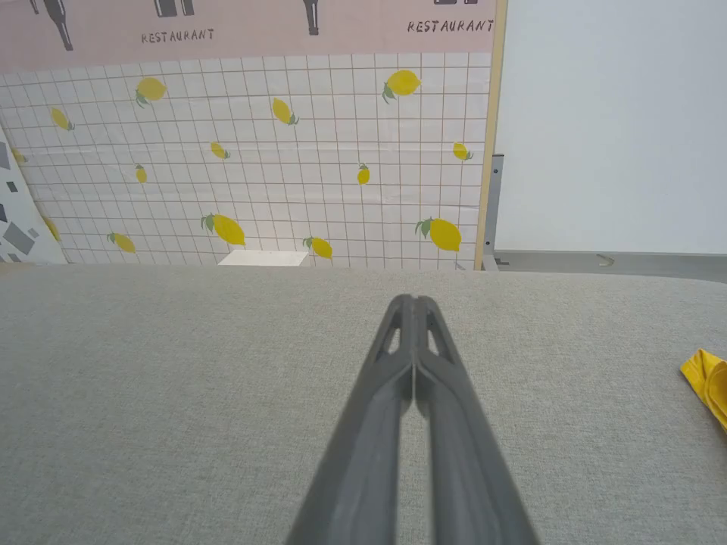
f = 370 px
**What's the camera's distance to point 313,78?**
Around 84.3 centimeters

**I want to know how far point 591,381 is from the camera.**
Around 27.7 centimeters

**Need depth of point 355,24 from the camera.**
Around 77.8 centimeters

